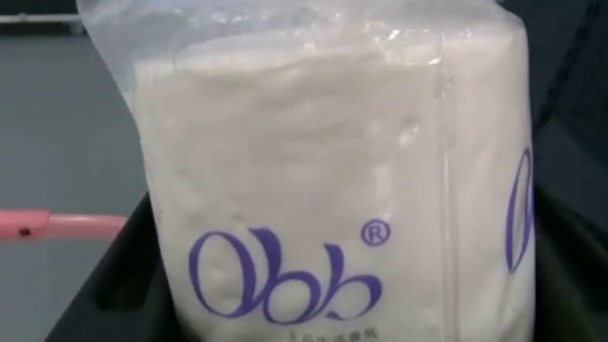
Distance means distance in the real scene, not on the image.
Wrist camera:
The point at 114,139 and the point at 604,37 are 166.5cm apart.
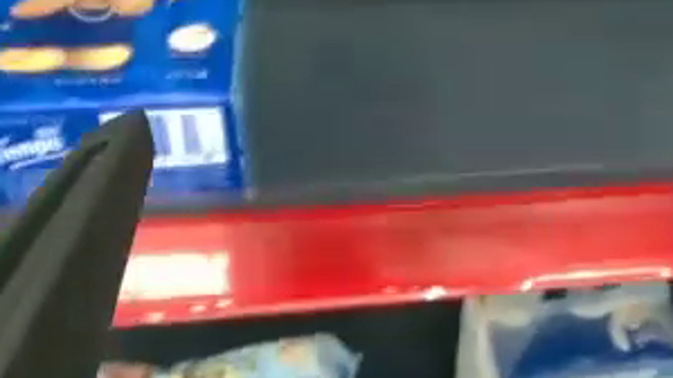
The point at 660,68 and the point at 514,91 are 7.7cm apart.
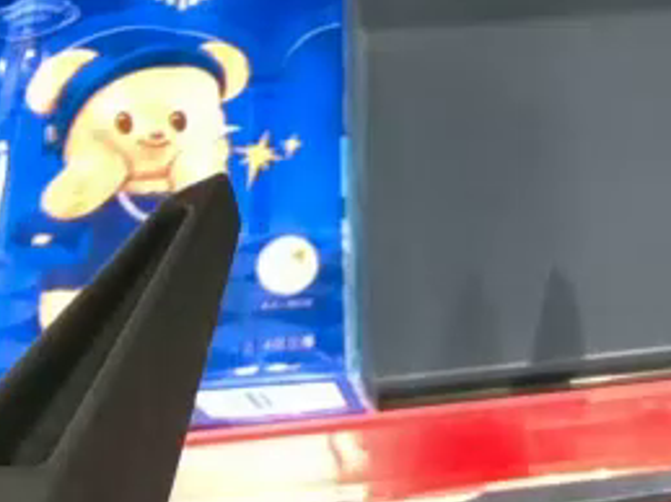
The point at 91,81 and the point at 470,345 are 14.4cm apart.
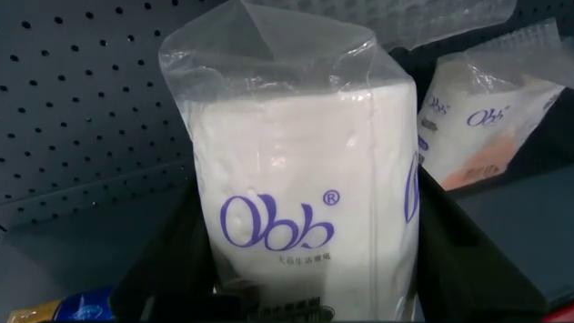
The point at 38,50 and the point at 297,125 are 33.4cm apart.
